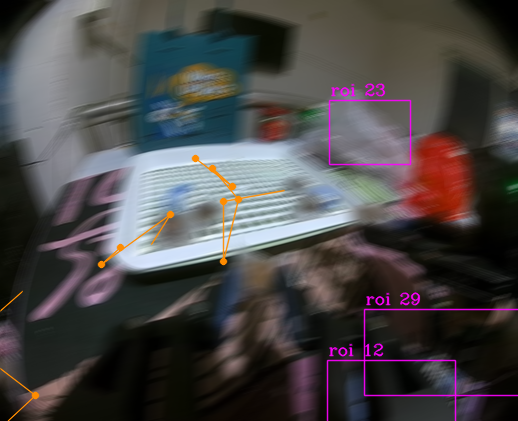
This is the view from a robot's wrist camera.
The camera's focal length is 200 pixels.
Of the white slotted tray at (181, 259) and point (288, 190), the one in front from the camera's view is the white slotted tray at (181, 259).
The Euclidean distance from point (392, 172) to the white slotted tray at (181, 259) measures 47cm.
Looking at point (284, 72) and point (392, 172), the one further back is point (284, 72).
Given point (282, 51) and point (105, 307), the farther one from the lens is point (282, 51).
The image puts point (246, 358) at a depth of 12cm.
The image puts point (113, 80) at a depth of 51cm.
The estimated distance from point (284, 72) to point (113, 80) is 140cm.
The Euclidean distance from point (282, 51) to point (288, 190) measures 160cm.
